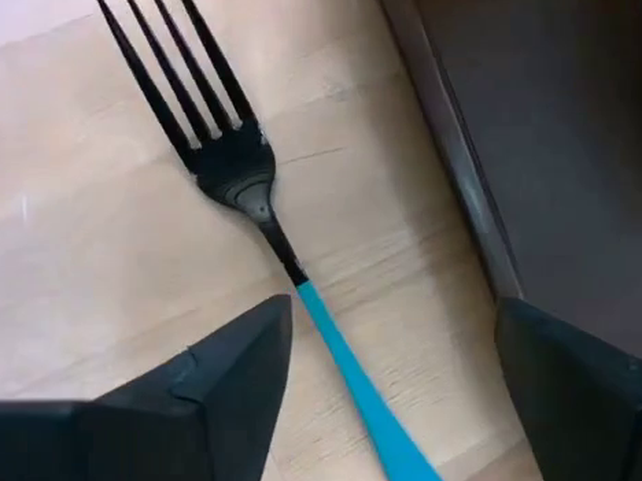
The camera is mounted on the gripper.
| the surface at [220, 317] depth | 14.8 cm |
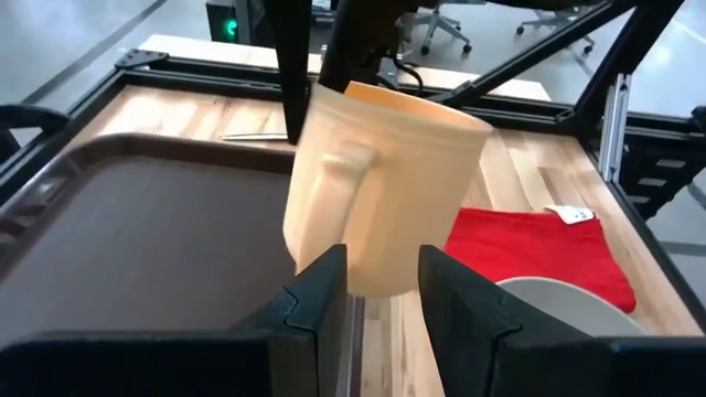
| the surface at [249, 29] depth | 166.0 cm |
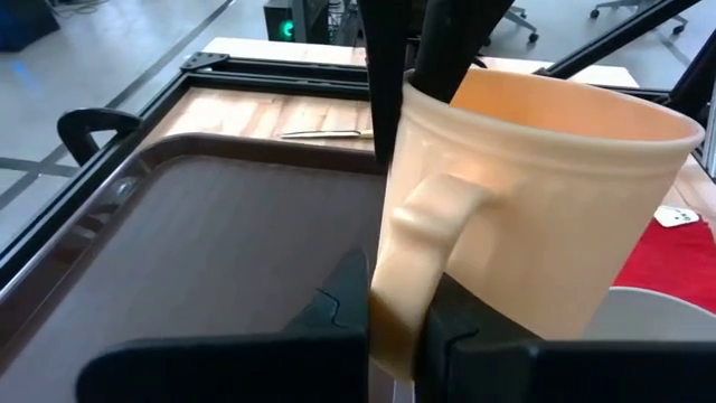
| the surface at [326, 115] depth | 55.1 cm |
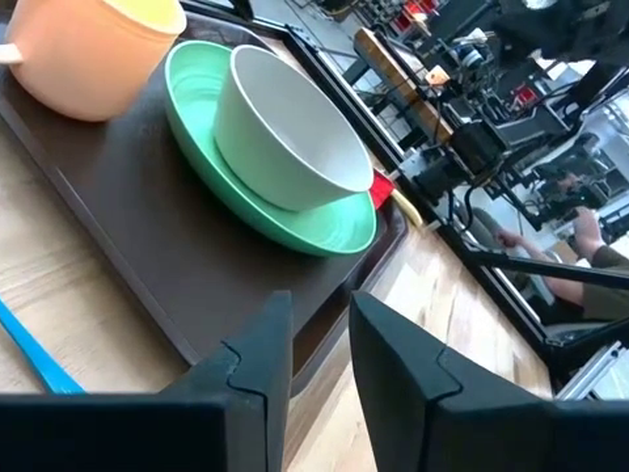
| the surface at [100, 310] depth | 22.0 cm |
